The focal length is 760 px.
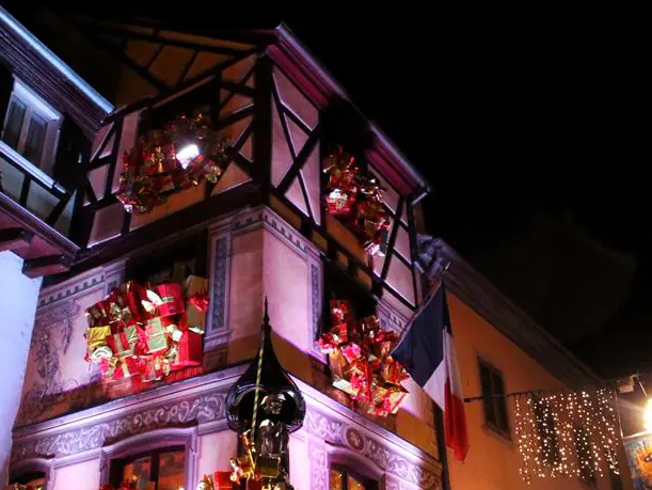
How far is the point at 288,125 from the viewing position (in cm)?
1445

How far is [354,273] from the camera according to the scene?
14737 millimetres

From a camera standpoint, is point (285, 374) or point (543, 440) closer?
point (285, 374)

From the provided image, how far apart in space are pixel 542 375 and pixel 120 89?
13780mm

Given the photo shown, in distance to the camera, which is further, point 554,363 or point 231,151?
point 554,363

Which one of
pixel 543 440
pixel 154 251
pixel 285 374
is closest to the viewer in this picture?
pixel 285 374

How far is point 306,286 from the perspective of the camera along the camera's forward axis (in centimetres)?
1310

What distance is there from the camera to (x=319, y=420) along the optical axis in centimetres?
1193

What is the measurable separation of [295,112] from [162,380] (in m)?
5.84

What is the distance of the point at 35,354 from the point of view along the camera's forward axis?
13.7 meters

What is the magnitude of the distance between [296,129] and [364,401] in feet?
17.3

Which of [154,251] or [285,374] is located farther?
[154,251]

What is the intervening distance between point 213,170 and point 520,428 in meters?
10.6

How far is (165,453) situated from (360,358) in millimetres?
3553

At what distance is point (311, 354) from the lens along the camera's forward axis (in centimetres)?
1245

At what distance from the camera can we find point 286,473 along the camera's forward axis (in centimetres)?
1038

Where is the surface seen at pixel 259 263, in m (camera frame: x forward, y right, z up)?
(12.08, -1.05, -0.29)

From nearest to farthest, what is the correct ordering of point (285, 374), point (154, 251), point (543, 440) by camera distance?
point (285, 374)
point (154, 251)
point (543, 440)

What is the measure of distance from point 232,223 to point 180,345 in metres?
2.27

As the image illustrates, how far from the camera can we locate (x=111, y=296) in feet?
41.3

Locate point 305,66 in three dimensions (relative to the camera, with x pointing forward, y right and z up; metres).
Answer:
(15.12, -0.40, 3.51)

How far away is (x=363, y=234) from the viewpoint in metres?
15.4

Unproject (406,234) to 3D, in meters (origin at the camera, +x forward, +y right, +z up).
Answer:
(17.82, 1.86, 0.25)
